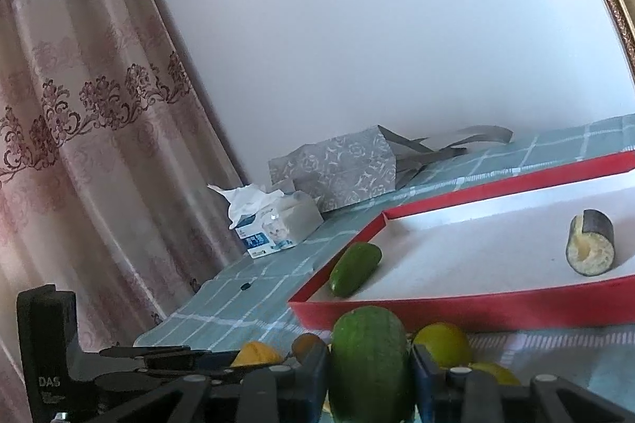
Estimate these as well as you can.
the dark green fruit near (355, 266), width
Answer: 35 mm
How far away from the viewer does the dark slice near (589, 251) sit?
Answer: 230 mm
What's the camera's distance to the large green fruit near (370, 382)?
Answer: 111 mm
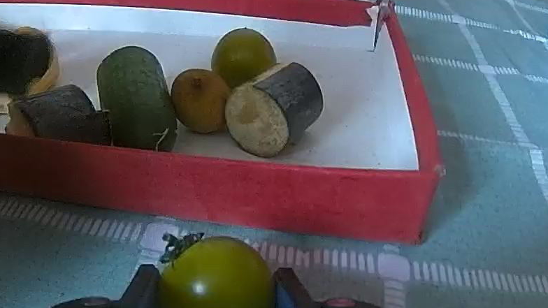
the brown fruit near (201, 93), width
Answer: 25 mm
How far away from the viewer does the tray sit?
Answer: 174 mm
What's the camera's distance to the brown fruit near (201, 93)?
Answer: 240 mm
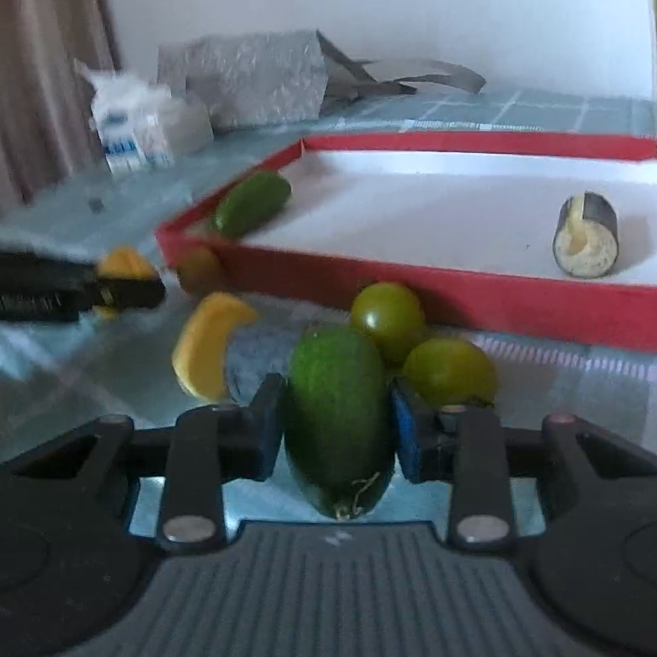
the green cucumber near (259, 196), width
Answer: 36 mm
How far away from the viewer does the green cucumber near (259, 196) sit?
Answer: 365 mm
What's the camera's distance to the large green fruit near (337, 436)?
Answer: 109 mm
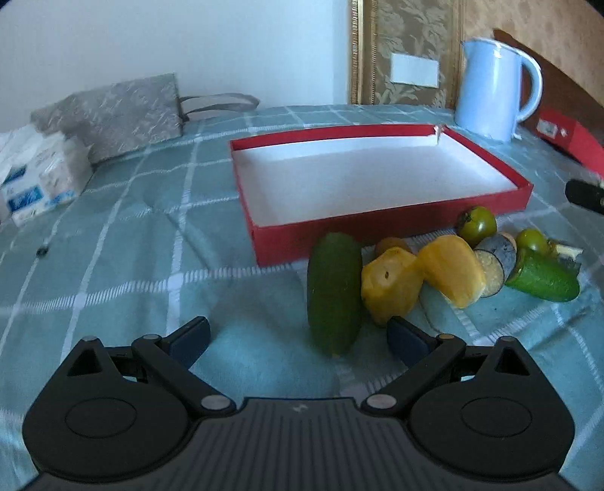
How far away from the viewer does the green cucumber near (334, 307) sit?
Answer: 138 mm
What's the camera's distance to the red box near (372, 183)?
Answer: 287 mm
